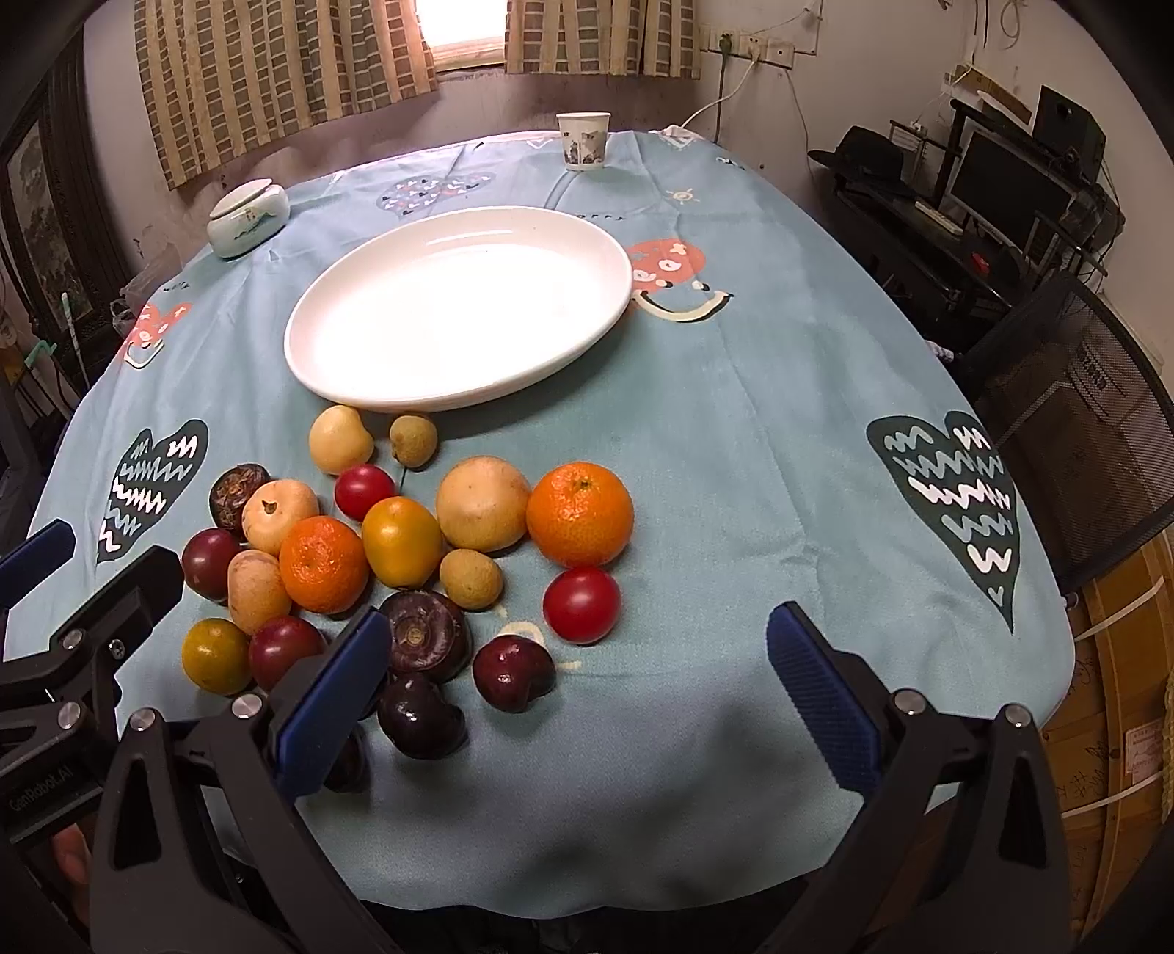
1. depth from camera for the red tomato at pixel (580,604)
A rough figure will do.
Estimated at 0.17 metres.
2. the depth at the white plate? A rough figure will do.
It's 0.31 metres away.
3. Teleop here, how wide is the red tomato at pixel (580,604) so I can set the jaws? A rough figure will do.
0.03 metres wide.
4. Can you estimate how far the white plate at pixel (454,310) is from the red tomato at pixel (580,604)? A rough figure will do.
About 0.24 metres, straight-line.
